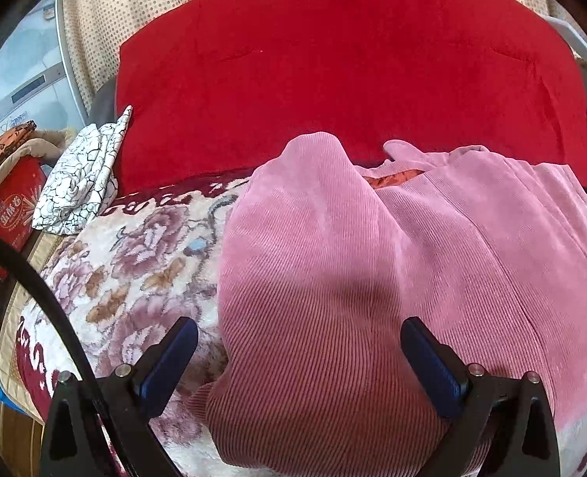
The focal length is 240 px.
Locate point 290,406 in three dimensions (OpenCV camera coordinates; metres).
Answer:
(-0.001, 0.065, 0.078)

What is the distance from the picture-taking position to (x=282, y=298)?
11.4 centimetres

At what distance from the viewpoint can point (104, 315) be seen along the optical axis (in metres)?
0.19

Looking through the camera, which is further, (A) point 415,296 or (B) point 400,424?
(A) point 415,296

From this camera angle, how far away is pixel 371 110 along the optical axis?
35.2cm

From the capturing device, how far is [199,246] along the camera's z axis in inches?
9.21

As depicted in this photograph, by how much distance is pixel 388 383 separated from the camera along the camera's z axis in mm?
82

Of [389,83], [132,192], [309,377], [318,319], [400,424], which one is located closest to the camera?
[400,424]

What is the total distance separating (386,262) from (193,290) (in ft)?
0.51

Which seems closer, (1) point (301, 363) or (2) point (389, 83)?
(1) point (301, 363)

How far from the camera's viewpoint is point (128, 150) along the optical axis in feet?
1.58

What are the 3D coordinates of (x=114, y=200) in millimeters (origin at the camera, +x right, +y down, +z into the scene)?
(-419, -94, 446)

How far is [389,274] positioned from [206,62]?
55.2cm

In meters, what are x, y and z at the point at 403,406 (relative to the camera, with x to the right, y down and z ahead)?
(0.043, 0.066, 0.070)

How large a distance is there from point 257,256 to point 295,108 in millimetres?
347

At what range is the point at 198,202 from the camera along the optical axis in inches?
12.08

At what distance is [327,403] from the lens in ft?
0.26

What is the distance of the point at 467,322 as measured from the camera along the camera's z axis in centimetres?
9.0

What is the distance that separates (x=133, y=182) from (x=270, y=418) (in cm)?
60.8

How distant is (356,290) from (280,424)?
3.00 inches

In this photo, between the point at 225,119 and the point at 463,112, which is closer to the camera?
the point at 463,112

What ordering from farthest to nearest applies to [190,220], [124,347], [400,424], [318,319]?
[190,220]
[124,347]
[318,319]
[400,424]

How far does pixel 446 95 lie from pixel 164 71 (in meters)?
0.62
